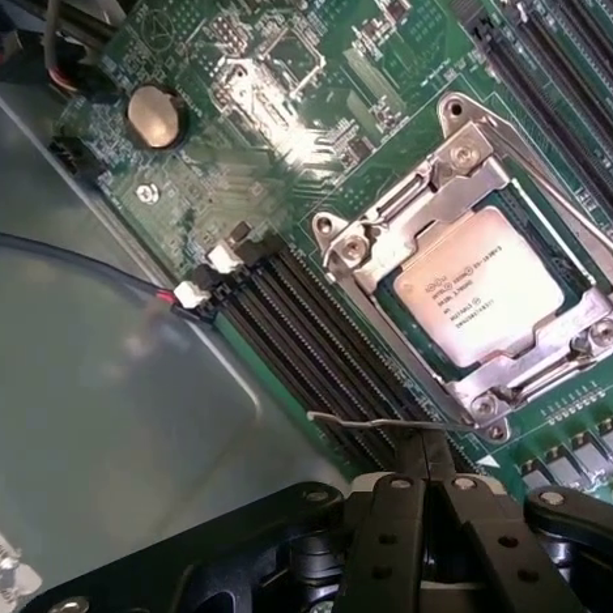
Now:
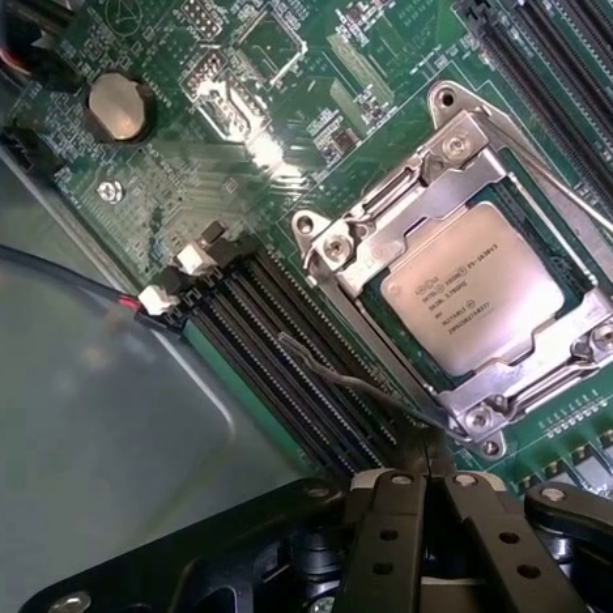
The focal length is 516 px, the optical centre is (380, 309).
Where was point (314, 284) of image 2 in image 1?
[333, 280]
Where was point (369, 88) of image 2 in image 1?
[383, 99]
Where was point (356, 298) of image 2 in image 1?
[371, 294]
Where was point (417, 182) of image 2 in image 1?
[427, 187]
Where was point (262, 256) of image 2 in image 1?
[285, 255]
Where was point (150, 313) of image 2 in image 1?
[185, 305]
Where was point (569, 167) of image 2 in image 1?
[570, 174]
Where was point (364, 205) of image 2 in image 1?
[378, 209]
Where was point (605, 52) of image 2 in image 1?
[604, 67]
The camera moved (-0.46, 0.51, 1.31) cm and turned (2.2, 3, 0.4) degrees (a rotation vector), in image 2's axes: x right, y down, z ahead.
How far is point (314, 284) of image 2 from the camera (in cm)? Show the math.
In image 1: (333, 280)
Lens distortion: small
With the camera's turn undone = (333, 280) rotated by (-2.2, -3, -0.4) degrees = (306, 300)
Disparity in y = 300 - 284 = 16 px
Pixels from centre = 300 - 309 = -9 px
Depth = (focal length * move down - pixels from centre * move ahead) / disparity = (516 * 0.51 - (-9) * 1.31) / 16 = (263.16 - (-11.79)) / 16 = 274.95 / 16 = 17.2 cm
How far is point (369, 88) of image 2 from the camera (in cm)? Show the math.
In image 1: (383, 99)
Lens distortion: small
With the camera's turn undone = (383, 99) rotated by (-2.2, -3, -0.4) degrees = (355, 122)
Disparity in y = 122 - 88 = 34 px
Pixels from centre = 122 - 309 = -187 px
Depth = (focal length * move down - pixels from centre * move ahead) / disparity = (516 * 0.51 - (-187) * 1.31) / 34 = (263.16 - (-244.97)) / 34 = 508.13 / 34 = 14.9 cm
